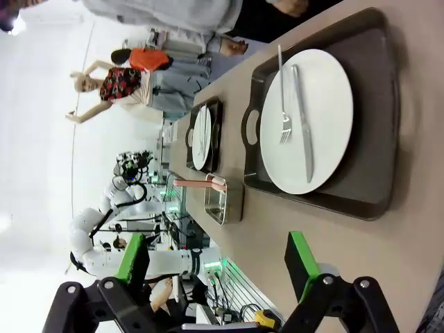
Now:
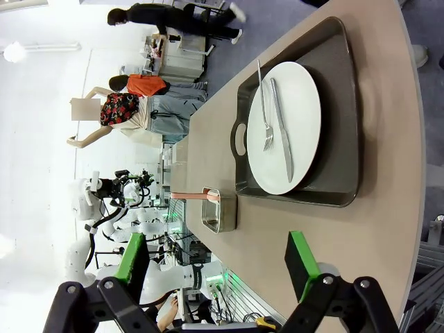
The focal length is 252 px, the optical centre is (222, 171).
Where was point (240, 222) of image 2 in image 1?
[246, 214]
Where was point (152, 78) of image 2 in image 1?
[156, 53]
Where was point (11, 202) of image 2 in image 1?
[8, 177]
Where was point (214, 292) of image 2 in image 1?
[211, 279]
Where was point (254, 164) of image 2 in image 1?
[268, 156]
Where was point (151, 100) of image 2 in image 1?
[154, 76]
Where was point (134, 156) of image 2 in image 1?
[133, 132]
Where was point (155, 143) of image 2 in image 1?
[155, 119]
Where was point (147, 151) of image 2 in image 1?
[146, 127]
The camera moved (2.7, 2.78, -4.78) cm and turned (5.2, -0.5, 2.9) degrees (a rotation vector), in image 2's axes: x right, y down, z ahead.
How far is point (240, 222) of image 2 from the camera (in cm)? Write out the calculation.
Match in image 1: (246, 214)
Lens distortion: small
Corrected for the turn = (246, 214) rotated by (-5.2, 0.5, -2.9) degrees = (251, 237)
Parallax in y = 237 - 222 = 15 px
Pixels from centre = 237 - 171 = 66 px
Depth = (focal length · move down - pixels from centre · move ahead) / parallax = (252 · 2.78 - 66 · (-4.78)) / 15 = (700.56 - (-315.48)) / 15 = 1016.04 / 15 = 67.7 cm
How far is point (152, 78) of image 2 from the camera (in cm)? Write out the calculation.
Match in image 1: (156, 53)
Lens distortion: too large to triangulate
Depth by eye ≈ 400.1 cm
